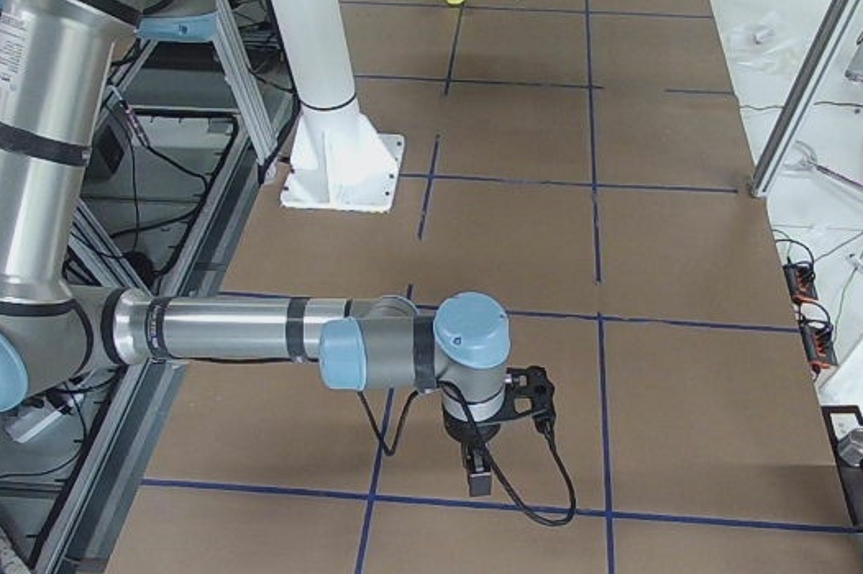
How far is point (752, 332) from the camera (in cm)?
121.8
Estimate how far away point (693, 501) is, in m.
1.022
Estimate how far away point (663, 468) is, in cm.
105.6
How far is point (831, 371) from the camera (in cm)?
127.2
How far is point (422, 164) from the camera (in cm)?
150.9
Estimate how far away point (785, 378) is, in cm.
115.6
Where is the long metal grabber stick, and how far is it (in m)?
(804, 156), 1.689 m
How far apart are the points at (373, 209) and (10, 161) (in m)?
0.888
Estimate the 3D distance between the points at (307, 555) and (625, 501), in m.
0.528
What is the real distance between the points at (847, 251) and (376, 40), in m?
1.438
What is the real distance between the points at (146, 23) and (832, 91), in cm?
192.2
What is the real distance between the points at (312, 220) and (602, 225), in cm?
67.0
